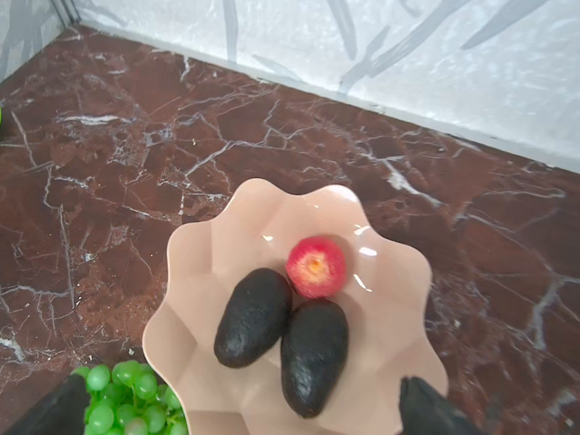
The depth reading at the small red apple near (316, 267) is 320 millimeters.
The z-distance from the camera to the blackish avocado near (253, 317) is 298 millimeters.
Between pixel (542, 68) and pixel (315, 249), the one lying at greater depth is pixel (542, 68).
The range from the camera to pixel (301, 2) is 468 millimeters.
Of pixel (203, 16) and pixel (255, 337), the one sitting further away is pixel (203, 16).
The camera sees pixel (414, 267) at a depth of 326 millimeters.
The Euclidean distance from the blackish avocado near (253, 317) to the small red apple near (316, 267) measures 72 millimeters.
